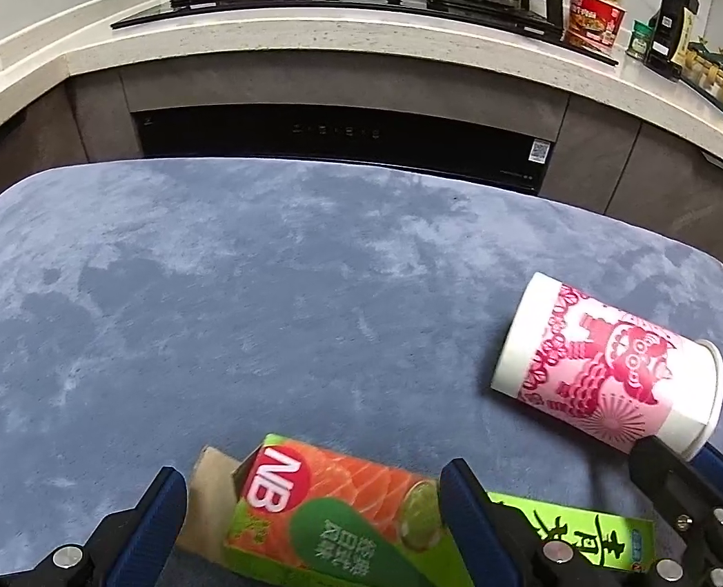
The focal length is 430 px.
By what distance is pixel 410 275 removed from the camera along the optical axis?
218 mm

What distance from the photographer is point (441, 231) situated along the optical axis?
9.74 inches

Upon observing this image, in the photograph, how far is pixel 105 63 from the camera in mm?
436

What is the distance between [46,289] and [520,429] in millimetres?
253

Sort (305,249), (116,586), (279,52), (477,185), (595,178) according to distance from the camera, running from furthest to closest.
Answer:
(595,178)
(279,52)
(477,185)
(305,249)
(116,586)

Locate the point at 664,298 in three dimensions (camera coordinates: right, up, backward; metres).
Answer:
(0.209, 0.005, -0.239)

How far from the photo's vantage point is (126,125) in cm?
52.4

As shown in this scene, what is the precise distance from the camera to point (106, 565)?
2.32 inches

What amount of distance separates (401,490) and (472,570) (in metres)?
0.04

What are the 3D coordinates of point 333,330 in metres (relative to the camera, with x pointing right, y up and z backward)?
(-0.012, -0.017, -0.189)

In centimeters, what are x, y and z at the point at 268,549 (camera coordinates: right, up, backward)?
(-2.4, -7.0, -10.0)

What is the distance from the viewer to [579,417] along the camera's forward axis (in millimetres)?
143

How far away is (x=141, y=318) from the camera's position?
0.601 ft

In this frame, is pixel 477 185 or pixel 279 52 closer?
pixel 477 185

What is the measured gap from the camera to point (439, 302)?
8.16 inches

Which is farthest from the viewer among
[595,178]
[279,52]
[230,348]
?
[595,178]

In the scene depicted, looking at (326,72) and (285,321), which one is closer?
(285,321)

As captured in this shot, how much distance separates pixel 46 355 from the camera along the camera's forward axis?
0.16 m

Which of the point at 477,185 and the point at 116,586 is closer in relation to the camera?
the point at 116,586

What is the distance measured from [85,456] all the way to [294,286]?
0.12m

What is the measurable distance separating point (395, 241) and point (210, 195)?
0.12m

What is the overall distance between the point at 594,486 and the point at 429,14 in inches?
22.29

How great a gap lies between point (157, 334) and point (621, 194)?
637 millimetres
